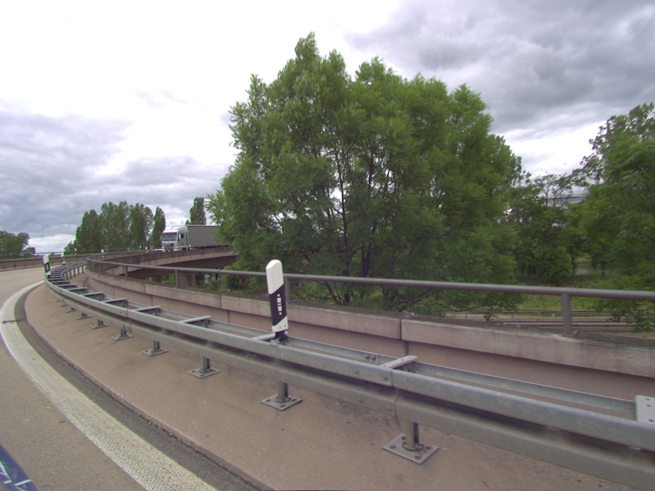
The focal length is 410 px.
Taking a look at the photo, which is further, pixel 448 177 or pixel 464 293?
pixel 448 177

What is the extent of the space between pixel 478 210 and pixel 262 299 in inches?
2473

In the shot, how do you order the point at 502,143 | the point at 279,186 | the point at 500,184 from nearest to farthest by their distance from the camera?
the point at 279,186 → the point at 500,184 → the point at 502,143

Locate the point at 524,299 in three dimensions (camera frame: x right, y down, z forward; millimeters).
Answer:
(4325, 1151, 9140)

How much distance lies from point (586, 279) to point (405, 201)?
4071mm

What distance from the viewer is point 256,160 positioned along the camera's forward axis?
26.7 ft

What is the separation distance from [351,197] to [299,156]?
1271mm

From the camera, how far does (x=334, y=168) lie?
647 centimetres

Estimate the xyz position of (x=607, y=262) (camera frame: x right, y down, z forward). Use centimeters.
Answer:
(3266, 190, 4893)

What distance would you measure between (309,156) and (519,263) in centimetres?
524

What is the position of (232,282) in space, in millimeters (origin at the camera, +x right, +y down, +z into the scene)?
(-17847, 6699, 76253)

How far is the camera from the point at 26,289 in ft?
52.2

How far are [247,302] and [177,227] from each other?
18481 millimetres

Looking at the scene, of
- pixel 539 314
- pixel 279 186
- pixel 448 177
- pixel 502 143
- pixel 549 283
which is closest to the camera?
pixel 549 283

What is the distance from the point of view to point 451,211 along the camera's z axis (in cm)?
700

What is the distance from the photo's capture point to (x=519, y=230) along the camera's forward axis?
899cm

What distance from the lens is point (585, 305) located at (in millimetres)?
2990

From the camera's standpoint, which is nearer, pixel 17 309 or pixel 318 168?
pixel 318 168

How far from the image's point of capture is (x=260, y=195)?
6.89m

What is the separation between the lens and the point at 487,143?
8.96 m

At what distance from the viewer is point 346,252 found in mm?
8497

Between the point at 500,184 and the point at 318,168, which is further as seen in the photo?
the point at 500,184

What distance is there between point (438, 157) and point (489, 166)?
2.10 metres
